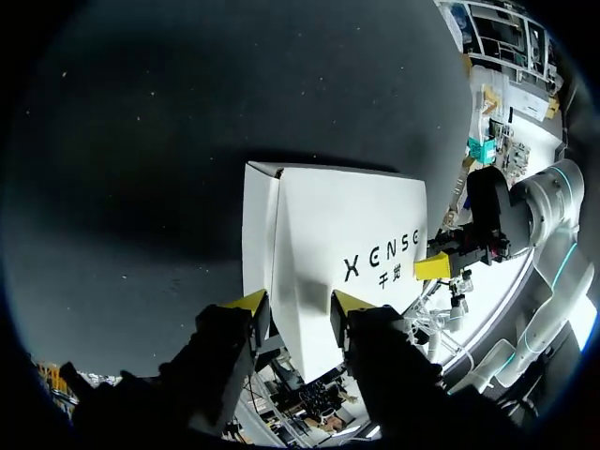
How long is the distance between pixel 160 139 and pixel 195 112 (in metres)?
0.024

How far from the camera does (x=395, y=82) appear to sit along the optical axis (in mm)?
157

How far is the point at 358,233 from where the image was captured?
134mm

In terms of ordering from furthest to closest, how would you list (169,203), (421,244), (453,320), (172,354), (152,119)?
(453,320) → (421,244) → (172,354) → (169,203) → (152,119)

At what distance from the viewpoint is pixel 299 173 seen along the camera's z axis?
3.99 inches

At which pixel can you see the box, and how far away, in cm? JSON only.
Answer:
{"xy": [347, 226], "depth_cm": 12.7}

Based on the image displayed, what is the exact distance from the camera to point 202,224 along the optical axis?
4.69 inches

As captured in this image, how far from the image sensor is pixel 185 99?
0.259 feet

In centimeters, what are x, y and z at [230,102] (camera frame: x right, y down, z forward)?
(-4.1, -6.8, 9.5)

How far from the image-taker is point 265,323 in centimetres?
10.4

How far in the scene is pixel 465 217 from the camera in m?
2.972

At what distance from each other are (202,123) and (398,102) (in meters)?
0.199

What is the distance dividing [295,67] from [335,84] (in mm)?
37

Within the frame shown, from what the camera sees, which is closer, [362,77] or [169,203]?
[169,203]

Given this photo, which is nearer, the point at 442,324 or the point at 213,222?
the point at 213,222

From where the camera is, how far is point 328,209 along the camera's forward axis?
0.379ft

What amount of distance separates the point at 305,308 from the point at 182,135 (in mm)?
126

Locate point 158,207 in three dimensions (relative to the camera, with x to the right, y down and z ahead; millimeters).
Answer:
(-86, -8, 97)
